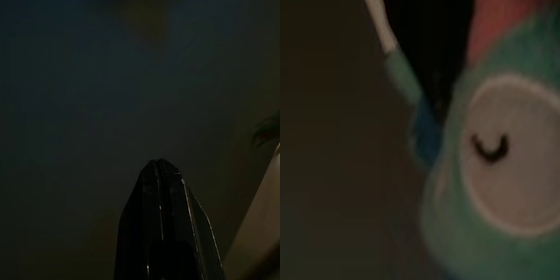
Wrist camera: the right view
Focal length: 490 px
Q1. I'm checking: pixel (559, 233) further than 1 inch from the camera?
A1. yes

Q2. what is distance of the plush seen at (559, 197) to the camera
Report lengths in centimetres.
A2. 6.0 centimetres

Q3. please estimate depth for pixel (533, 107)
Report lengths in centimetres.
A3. 6.0 centimetres

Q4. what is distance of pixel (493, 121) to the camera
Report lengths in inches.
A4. 2.5 inches

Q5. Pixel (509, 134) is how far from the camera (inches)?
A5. 2.5 inches

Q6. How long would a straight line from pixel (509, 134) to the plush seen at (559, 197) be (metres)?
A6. 0.010 metres

